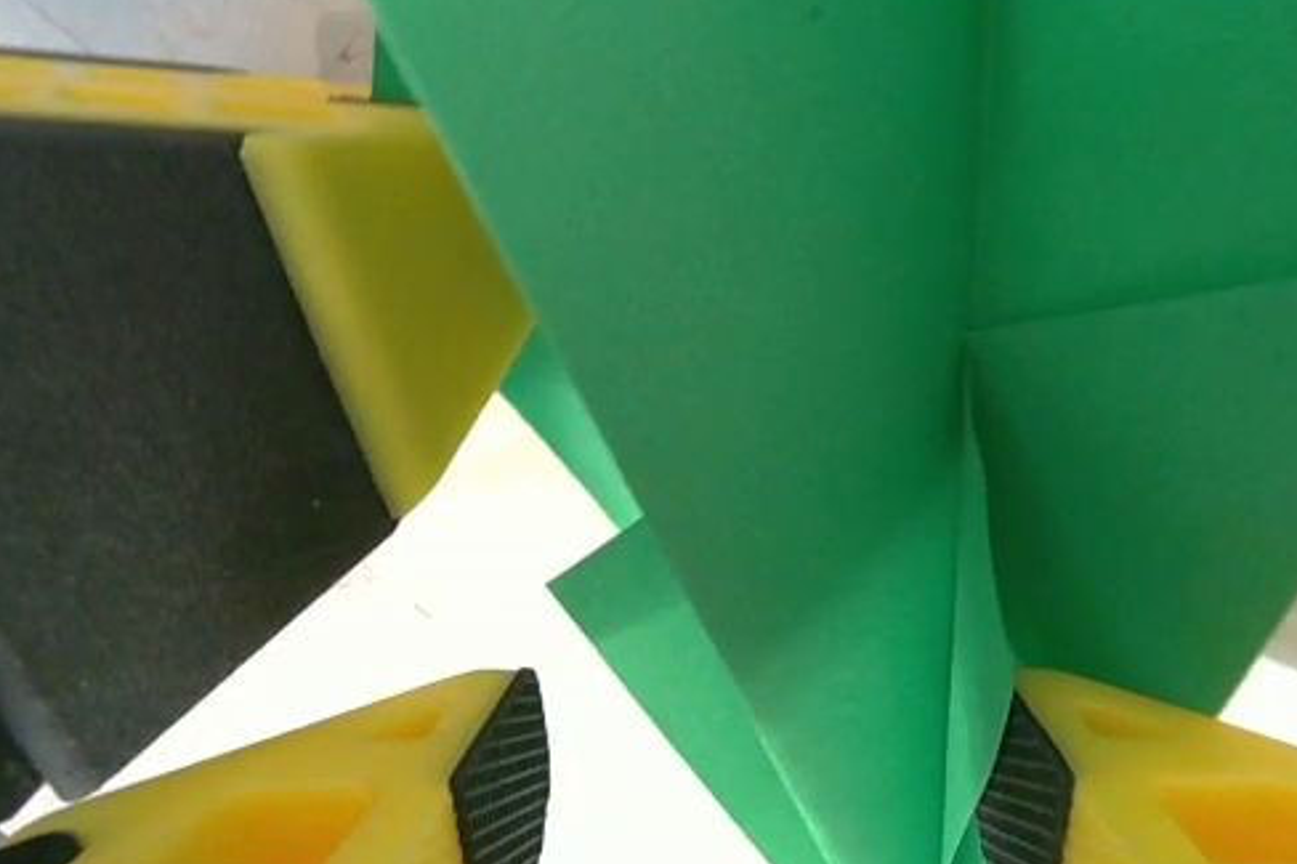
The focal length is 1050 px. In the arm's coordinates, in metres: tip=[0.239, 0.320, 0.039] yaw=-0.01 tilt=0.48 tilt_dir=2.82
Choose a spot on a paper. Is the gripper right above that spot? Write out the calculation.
Paper: pixel (894, 57)
Going straight down, the gripper lands at: (772, 703)
Offset right in the picture ≈ 0.007 m
Offset up in the picture ≈ 0.057 m
Picture right, in the arm's axes = (cos(yaw), sin(yaw)) = (cos(-0.01), sin(-0.01)) = (1.000, -0.010)
Picture up, in the arm's axes = (-sin(yaw), cos(yaw)) = (0.010, 1.000)
Move = offset right · picture right + offset up · picture up = 0.007 · (1.000, -0.010) + 0.057 · (0.010, 1.000) = (0.008, 0.057) m
Goal = tip + move = (0.239, 0.320) + (0.008, 0.057) = (0.247, 0.377) m
Distance to move = √(0.008² + 0.057²) = 0.058 m
Lined up (within 0.02 m)? 0.058 ≥ 0.02, so no
